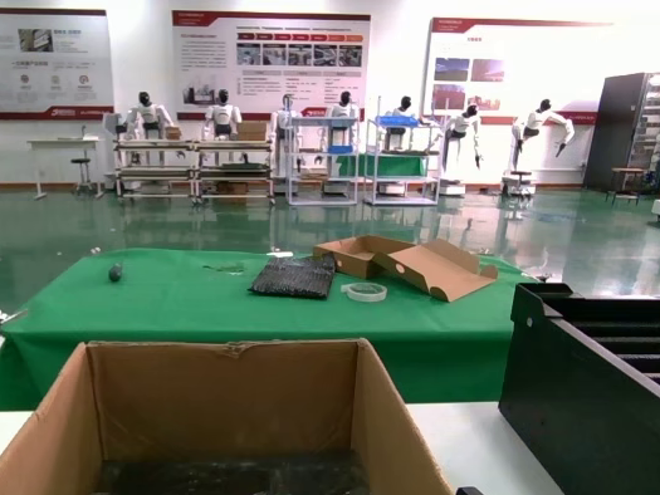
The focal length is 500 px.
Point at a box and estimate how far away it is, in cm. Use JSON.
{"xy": [440, 269], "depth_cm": 117.5}
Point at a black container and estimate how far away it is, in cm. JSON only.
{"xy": [586, 398], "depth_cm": 43.6}
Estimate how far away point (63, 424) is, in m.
0.367
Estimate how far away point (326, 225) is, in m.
5.982
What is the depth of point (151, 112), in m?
6.997
